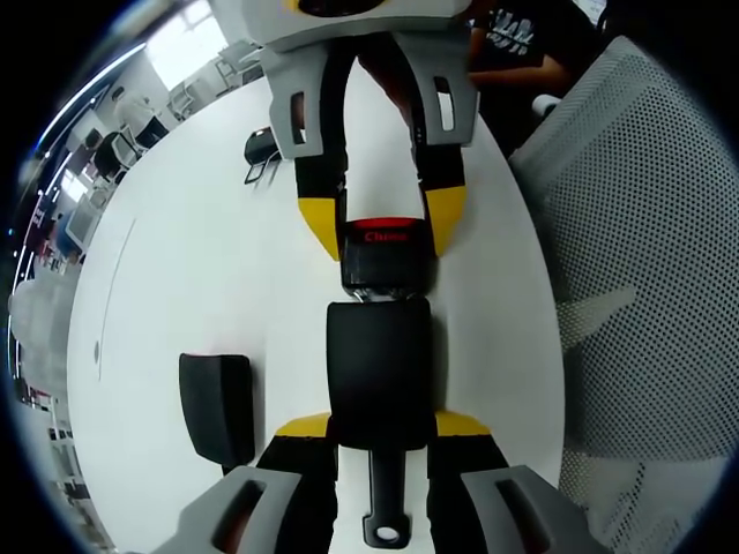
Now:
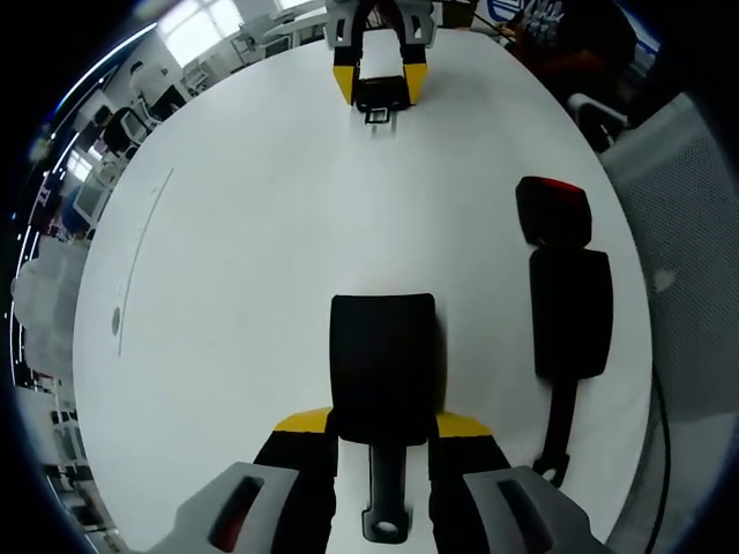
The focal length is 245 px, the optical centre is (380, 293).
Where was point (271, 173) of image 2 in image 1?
[185, 224]
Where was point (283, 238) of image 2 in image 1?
[182, 284]
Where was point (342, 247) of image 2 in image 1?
[213, 292]
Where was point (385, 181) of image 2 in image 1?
[251, 226]
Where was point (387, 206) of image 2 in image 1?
[247, 251]
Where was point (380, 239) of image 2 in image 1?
[237, 284]
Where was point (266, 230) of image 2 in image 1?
[174, 276]
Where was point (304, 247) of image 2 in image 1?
[192, 292]
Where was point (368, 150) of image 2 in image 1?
[249, 195]
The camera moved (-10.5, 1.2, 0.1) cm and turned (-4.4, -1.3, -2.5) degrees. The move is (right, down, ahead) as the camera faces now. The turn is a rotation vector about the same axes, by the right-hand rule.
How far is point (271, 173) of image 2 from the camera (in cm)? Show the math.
Same point in image 1: (185, 224)
Lens distortion: too large to triangulate
Estimated depth ≈ 19.7 cm
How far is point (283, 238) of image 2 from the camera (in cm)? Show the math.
Same point in image 1: (182, 284)
Lens distortion: too large to triangulate
Estimated depth ≈ 17.5 cm
